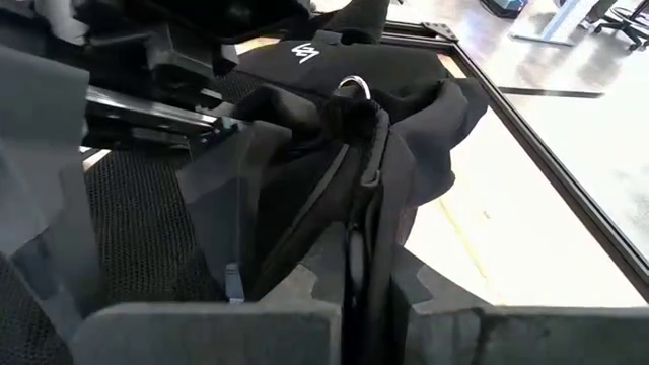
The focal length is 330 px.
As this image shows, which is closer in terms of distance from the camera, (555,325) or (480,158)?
(555,325)

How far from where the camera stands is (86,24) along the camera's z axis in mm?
108

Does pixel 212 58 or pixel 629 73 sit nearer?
pixel 212 58

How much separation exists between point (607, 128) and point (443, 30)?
2.436m

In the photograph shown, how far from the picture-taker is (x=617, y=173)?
6.576ft

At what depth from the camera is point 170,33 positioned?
0.388 feet

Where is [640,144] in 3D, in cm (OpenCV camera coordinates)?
(223.1, -27.4, 228.6)

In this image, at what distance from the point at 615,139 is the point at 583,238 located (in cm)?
254.3

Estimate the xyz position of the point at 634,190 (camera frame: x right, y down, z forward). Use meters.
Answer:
(1.856, 0.039, 1.938)

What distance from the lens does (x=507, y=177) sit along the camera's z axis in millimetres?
448

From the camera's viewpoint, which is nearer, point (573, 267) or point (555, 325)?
point (555, 325)

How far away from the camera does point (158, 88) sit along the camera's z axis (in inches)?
5.17

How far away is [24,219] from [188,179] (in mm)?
68

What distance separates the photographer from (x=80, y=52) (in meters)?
0.108

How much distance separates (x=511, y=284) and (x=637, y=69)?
166.15 inches

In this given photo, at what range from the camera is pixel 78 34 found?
0.106 m

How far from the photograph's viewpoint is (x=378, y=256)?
7.8 cm

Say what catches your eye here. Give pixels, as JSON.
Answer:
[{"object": "metal zip ring", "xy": [353, 86]}]
